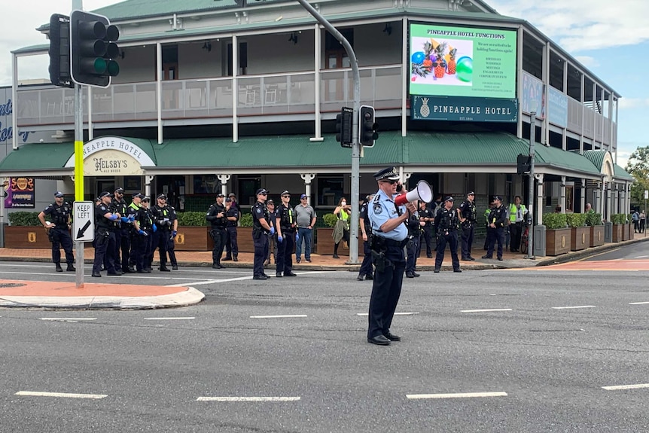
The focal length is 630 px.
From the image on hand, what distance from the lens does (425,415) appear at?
466 centimetres

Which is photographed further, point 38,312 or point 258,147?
point 258,147

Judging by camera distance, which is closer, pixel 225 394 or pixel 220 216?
pixel 225 394

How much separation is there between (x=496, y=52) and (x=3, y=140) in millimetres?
24510

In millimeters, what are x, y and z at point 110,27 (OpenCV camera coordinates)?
(-3275, -2889, 9617)

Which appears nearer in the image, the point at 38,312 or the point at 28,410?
the point at 28,410

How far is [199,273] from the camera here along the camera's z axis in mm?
14641

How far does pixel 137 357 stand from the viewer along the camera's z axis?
20.8ft

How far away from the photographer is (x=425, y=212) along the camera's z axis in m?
15.8

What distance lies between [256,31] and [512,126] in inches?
370

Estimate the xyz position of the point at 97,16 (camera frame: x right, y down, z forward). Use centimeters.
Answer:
(-347, -306, 962)

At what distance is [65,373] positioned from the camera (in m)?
5.73

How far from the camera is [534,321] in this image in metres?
8.30

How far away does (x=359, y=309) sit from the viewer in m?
9.31

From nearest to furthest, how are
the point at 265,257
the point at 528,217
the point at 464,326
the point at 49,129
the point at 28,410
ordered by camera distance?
the point at 28,410 → the point at 464,326 → the point at 265,257 → the point at 528,217 → the point at 49,129

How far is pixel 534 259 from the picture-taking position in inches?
713

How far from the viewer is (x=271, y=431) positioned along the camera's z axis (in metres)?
4.33

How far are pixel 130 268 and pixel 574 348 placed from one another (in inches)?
432

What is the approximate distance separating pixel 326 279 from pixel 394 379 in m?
7.76

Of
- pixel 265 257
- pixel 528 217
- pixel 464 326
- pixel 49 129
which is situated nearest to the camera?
pixel 464 326

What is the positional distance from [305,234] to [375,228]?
10.2 meters

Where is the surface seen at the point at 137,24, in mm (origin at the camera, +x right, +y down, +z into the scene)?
(-7793, -7997, 26203)

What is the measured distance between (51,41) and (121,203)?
547 centimetres
